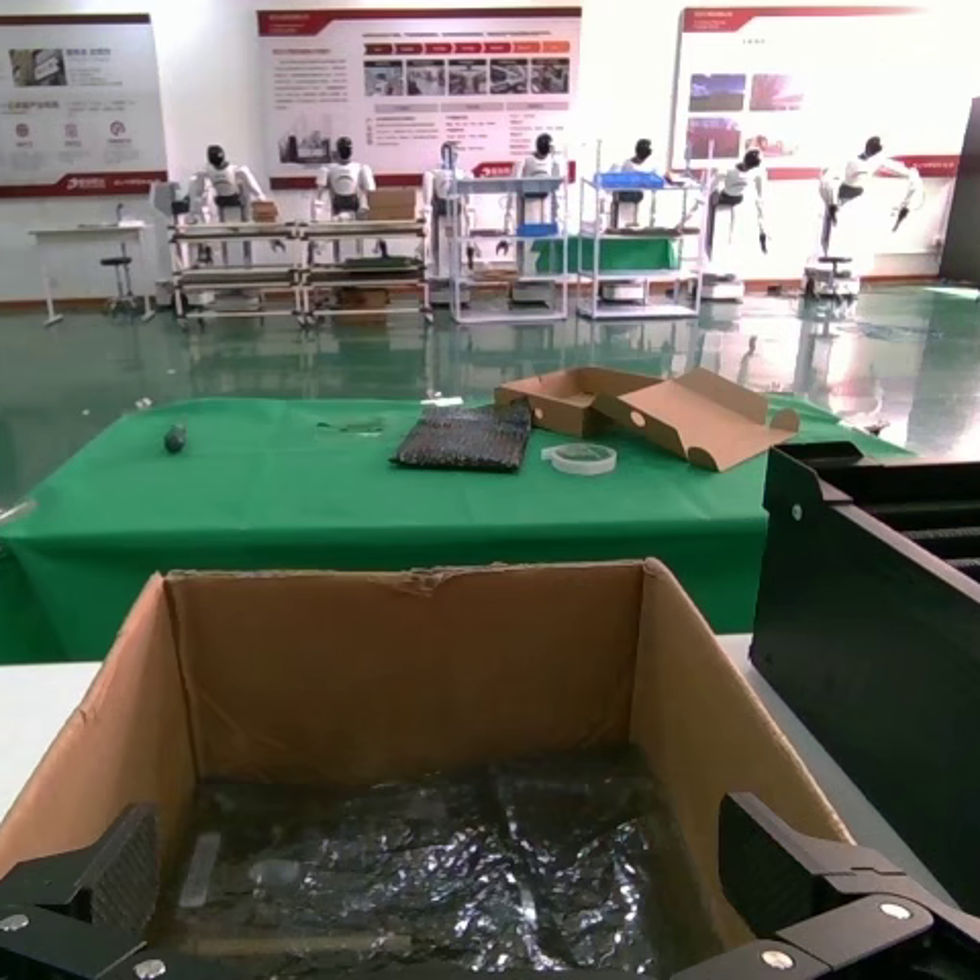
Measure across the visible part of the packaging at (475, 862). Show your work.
Actual span ≈ 22.3 cm
Opposite edges: (186, 862), (684, 862)
Apparent span = 684 - 186 = 498 px
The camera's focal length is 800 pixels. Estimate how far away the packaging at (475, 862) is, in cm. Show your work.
Distance = focal length · actual span / apparent span = 800 · 22.3 / 498 = 35.8 cm
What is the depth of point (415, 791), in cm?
40.2
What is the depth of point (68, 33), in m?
6.83
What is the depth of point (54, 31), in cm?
682.7
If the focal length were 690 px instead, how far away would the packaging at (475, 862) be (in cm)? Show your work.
Distance = focal length · actual span / apparent span = 690 · 22.3 / 498 = 30.9 cm
